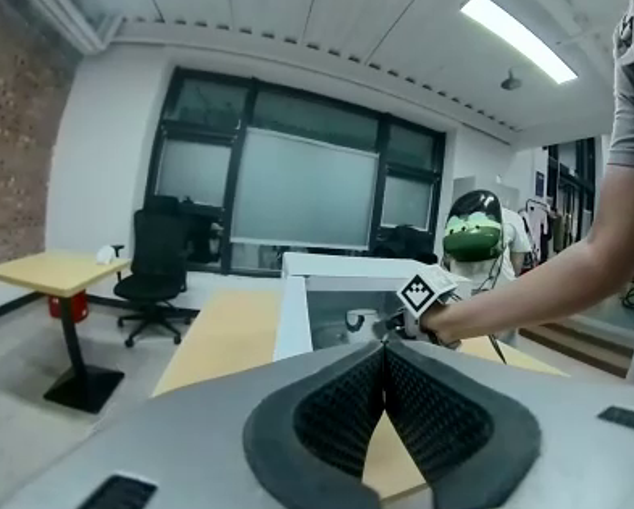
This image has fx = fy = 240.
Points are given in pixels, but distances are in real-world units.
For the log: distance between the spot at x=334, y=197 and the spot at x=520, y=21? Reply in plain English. A straight line from the spot at x=334, y=197 to the spot at x=520, y=21 would be 2.62 meters long.
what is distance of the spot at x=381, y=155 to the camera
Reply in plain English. From where the picture was taken, the spot at x=381, y=155 is about 2.85 meters away.
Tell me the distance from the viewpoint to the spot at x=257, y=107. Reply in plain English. Seen from the camera, the spot at x=257, y=107 lies at a depth of 2.56 meters.
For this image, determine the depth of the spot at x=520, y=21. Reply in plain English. Along the camera's viewing axis, the spot at x=520, y=21 is 0.94 meters out.
